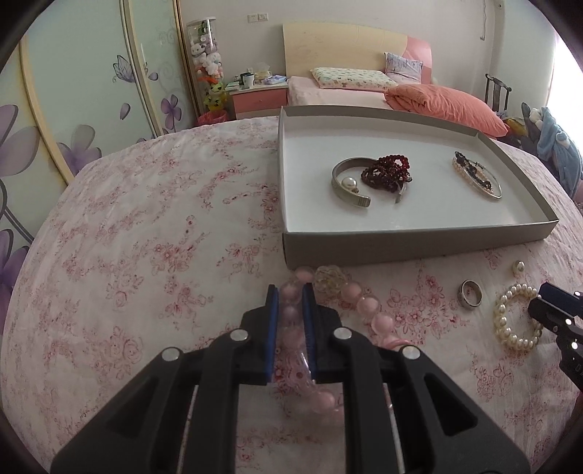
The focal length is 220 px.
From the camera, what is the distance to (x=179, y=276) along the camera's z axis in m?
0.140

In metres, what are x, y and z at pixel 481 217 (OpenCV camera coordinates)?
(0.189, -0.020, 0.161)

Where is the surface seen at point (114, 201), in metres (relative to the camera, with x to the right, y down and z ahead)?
(-0.210, -0.044, 0.203)

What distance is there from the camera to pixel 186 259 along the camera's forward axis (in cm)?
14.9

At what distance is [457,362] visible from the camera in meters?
0.091

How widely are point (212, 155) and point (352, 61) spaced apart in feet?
6.765

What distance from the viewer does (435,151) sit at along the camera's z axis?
0.233 meters

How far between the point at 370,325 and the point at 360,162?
0.152 m

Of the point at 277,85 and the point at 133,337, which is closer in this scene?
the point at 133,337

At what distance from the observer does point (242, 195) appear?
0.619ft

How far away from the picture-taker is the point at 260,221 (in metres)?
0.169

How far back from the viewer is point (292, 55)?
4.809ft

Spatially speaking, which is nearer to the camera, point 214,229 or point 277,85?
point 214,229

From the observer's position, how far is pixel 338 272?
133 mm

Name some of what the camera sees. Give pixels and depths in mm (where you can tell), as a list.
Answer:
- floral pink bedsheet (145, 236): 165 mm
- shallow grey cardboard box (400, 244): 120 mm
- pink glass-bead bracelet (364, 306)

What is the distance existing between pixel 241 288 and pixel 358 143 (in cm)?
20.6

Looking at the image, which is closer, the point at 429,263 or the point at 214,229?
the point at 429,263

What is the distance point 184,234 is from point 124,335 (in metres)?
0.093
